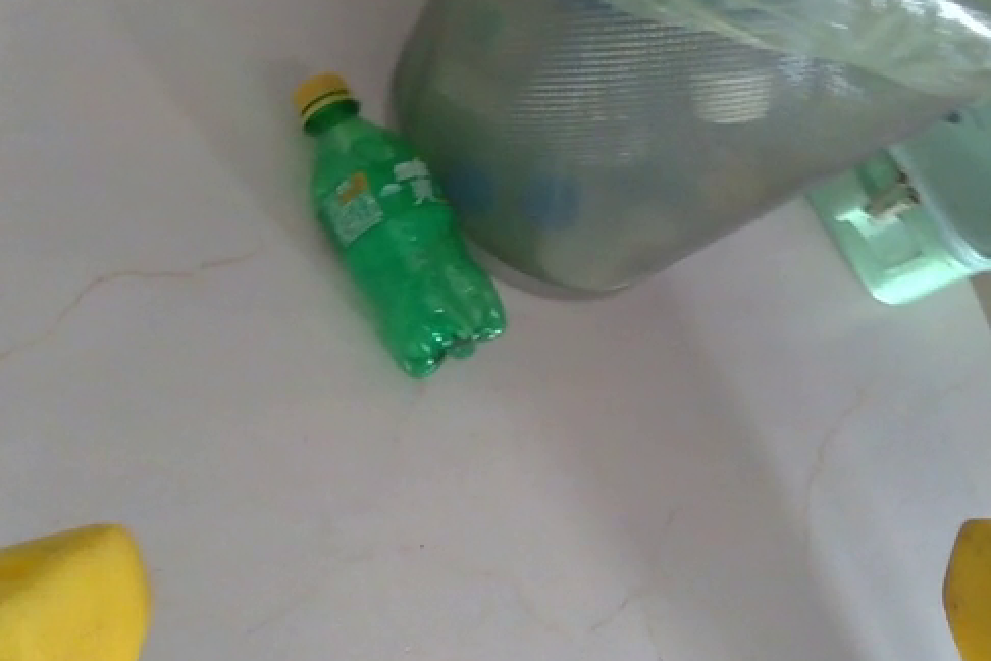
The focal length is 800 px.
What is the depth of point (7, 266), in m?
0.340
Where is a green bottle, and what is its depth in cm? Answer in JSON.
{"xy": [398, 251], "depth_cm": 38.2}
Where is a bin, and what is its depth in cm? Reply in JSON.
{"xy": [653, 166], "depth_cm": 35.8}
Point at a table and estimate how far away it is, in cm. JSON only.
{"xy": [123, 23], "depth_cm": 41.4}
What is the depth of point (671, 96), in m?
0.317
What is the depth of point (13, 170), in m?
0.357
